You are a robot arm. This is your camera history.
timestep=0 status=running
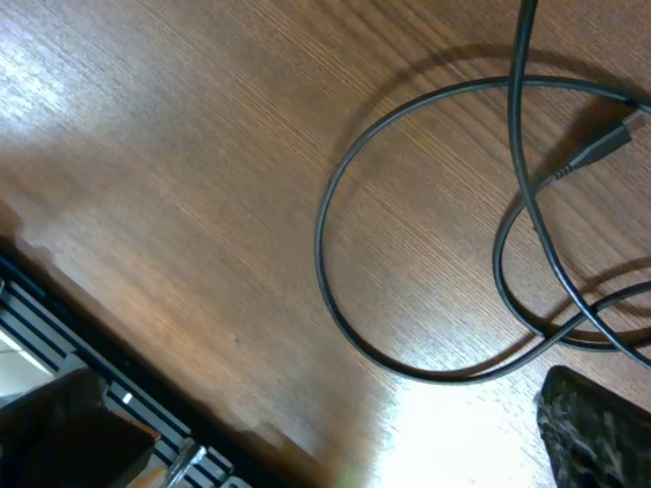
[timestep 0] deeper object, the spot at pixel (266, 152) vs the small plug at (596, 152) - the spot at pixel (266, 152)
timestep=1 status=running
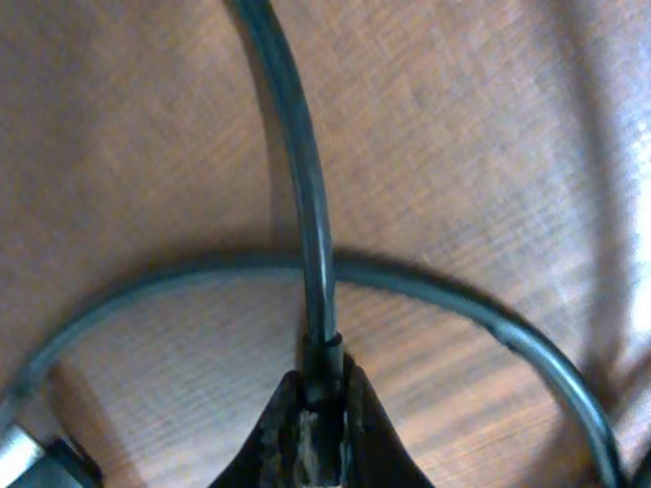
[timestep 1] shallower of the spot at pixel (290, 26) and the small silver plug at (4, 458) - the spot at pixel (290, 26)
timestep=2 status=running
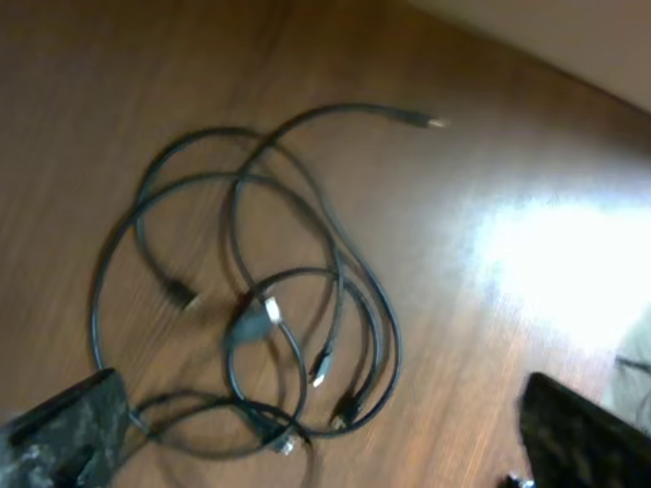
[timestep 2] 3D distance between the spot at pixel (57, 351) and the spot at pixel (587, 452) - 0.374 meters
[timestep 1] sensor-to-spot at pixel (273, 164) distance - 0.086 meters
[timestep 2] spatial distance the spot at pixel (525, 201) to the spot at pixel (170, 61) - 0.328 meters
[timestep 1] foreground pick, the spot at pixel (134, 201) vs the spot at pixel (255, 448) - the spot at pixel (255, 448)
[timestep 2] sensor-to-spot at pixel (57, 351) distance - 0.342 meters
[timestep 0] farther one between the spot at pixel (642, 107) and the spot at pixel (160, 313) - the spot at pixel (160, 313)
